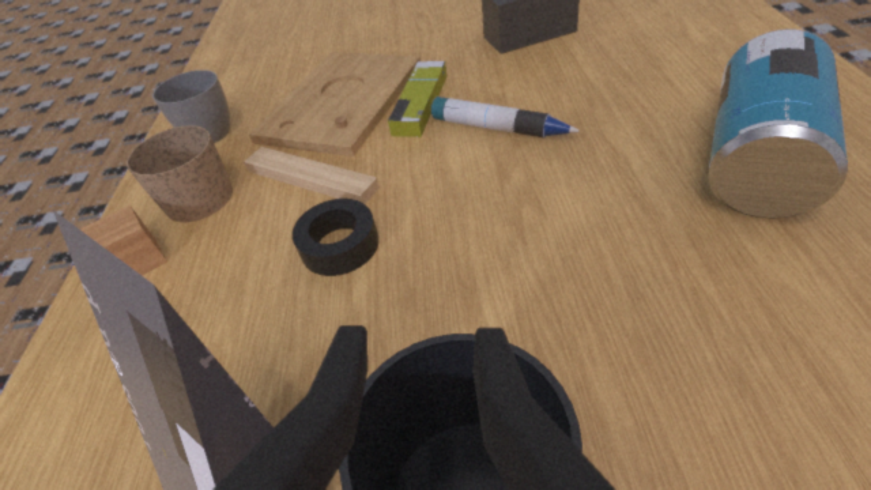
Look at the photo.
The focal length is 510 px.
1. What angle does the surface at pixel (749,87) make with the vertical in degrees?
Around 50 deg.
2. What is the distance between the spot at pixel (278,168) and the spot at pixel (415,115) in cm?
Around 11.8 centimetres.
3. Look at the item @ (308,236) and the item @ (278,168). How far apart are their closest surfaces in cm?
Around 1.3 centimetres.
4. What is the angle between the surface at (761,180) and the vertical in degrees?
Around 0 deg.
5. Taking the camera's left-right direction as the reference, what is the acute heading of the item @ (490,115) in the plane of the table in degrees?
Around 27 deg.
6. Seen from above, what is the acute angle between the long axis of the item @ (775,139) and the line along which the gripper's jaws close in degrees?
Around 66 deg.
